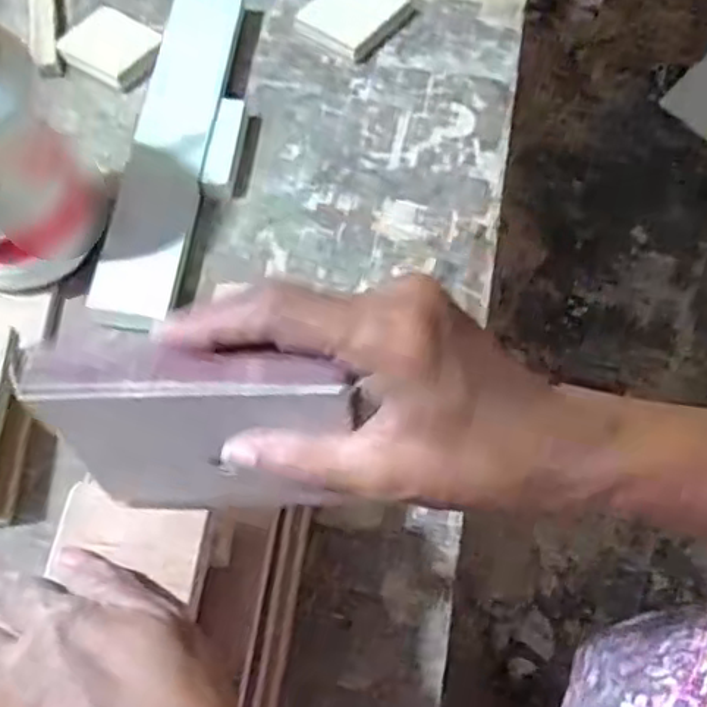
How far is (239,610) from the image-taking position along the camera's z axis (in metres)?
0.342

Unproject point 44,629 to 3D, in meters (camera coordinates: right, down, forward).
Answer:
(-0.103, 0.093, 0.270)

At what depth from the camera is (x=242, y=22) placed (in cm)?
70.7

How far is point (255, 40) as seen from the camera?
2.322 feet

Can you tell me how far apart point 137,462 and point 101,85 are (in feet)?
1.554

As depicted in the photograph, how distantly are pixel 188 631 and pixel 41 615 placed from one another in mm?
49

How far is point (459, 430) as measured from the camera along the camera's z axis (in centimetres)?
24.4

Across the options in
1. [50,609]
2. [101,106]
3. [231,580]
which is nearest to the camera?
[50,609]

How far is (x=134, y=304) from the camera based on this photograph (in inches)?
21.23

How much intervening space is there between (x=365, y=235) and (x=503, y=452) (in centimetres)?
37.4

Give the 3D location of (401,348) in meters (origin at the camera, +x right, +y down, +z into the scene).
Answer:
(0.014, -0.001, 0.237)

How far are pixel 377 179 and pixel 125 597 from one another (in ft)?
1.379

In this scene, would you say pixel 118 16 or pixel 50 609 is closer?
pixel 50 609

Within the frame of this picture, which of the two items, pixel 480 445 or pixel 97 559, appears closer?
pixel 480 445

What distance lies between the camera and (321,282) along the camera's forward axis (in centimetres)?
58.2

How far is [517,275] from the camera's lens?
1.821 metres

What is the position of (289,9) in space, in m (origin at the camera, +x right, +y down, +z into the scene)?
(-0.052, -0.284, 0.740)

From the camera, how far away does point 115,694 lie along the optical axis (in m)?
0.253

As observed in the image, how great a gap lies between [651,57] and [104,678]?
2308 mm

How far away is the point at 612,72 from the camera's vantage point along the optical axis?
221.1 cm

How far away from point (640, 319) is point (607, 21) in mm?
953

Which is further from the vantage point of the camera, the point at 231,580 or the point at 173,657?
the point at 231,580

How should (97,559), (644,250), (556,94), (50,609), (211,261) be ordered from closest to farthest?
(50,609)
(97,559)
(211,261)
(644,250)
(556,94)
